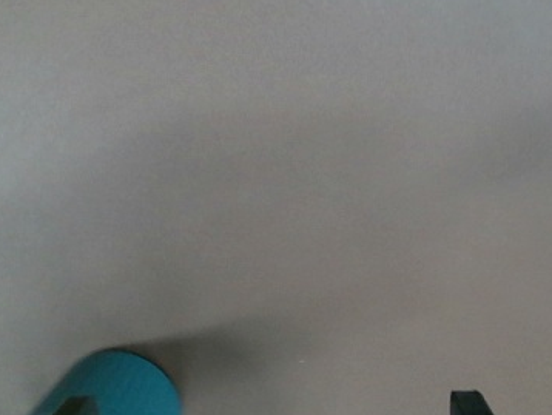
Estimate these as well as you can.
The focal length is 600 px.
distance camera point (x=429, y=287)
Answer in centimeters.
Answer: 33.1cm
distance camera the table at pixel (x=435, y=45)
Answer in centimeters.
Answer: 29.5cm
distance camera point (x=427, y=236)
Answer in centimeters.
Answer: 32.3cm
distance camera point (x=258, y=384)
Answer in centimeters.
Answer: 35.7cm
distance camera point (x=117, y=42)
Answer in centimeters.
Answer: 30.9cm
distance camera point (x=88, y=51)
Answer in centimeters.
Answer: 31.1cm
